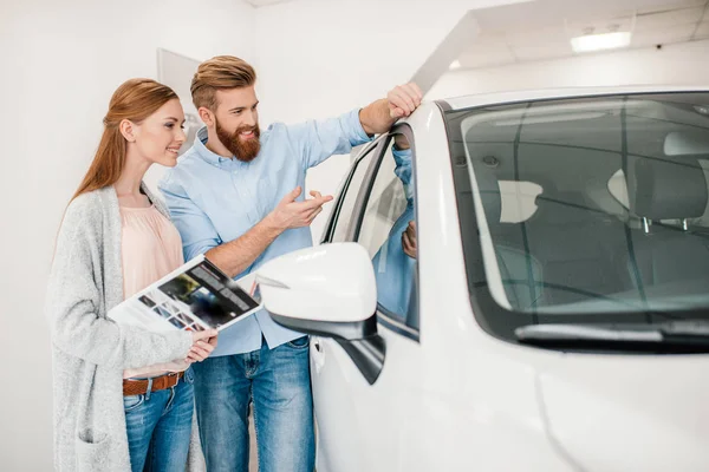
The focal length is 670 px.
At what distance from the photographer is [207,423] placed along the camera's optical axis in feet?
6.33

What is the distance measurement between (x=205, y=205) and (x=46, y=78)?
2.05m

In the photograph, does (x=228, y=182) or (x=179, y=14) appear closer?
(x=228, y=182)

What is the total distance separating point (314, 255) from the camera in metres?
1.06

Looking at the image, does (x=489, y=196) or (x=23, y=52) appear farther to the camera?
(x=23, y=52)

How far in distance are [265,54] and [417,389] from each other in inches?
225

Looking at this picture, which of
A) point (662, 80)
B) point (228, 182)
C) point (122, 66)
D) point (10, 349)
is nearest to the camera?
point (228, 182)

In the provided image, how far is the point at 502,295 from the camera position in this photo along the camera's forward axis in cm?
99

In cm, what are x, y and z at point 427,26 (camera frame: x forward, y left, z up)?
(568, -62, 179)

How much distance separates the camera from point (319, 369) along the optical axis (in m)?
1.63

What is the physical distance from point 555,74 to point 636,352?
10.6 metres

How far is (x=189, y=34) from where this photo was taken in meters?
5.09

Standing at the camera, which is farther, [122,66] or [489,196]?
[122,66]

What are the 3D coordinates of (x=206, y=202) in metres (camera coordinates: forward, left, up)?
(1.98, 0.44, 0.10)

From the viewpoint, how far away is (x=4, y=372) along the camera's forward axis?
313 cm

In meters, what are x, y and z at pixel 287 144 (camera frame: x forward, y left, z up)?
(2.10, 0.21, 0.29)

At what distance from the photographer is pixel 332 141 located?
2.10m

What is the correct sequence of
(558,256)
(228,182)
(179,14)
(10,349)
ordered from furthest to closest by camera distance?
(179,14)
(10,349)
(228,182)
(558,256)

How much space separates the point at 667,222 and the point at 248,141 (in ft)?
4.03

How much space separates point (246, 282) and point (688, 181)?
1129mm

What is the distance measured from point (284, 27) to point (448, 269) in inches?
220

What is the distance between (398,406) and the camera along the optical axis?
979 millimetres

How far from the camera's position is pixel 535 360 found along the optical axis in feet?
2.89
